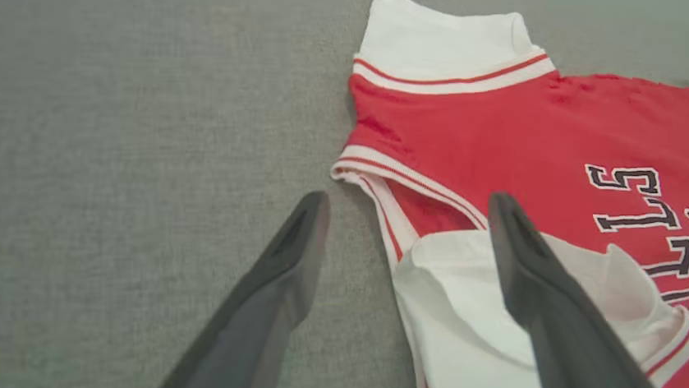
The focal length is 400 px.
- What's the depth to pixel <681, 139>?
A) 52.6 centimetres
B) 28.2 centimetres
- B
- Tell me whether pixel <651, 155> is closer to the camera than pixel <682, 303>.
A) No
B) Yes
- A
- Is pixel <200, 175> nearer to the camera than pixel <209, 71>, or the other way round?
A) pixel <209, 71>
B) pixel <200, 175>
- B
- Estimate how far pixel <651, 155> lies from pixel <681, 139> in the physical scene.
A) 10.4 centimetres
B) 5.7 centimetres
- B
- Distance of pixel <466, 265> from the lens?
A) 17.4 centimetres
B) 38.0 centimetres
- A
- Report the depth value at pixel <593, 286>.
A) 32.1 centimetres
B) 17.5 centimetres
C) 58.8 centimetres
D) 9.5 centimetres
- B
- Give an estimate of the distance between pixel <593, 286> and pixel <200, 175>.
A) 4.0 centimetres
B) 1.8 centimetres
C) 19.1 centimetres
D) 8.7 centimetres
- C
